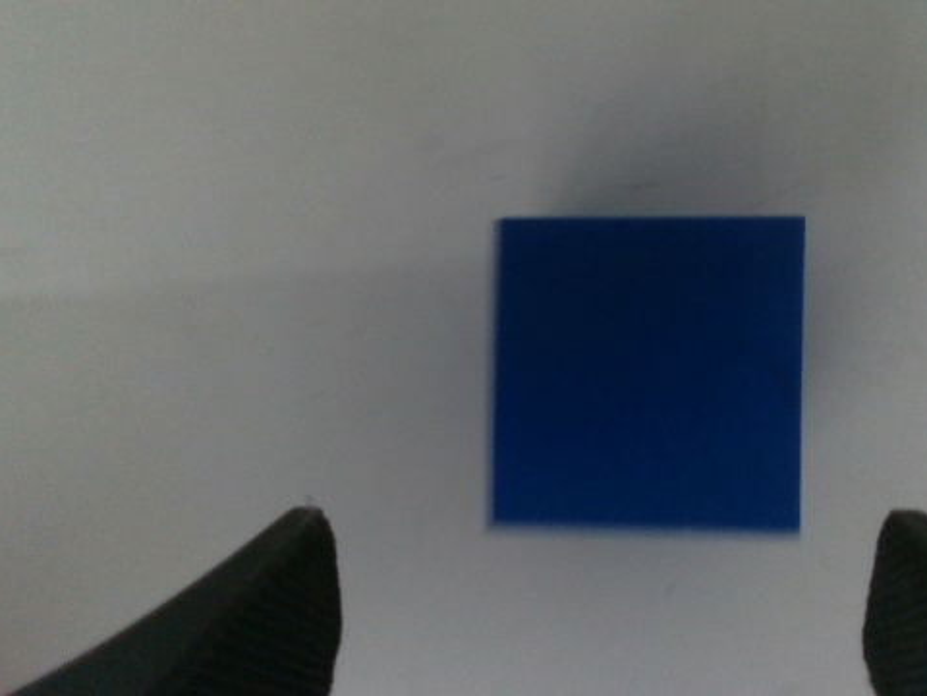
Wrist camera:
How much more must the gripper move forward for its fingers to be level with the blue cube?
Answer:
About 39 mm along the axis.
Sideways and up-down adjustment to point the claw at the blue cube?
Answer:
10 mm right and 19 mm up should do it.
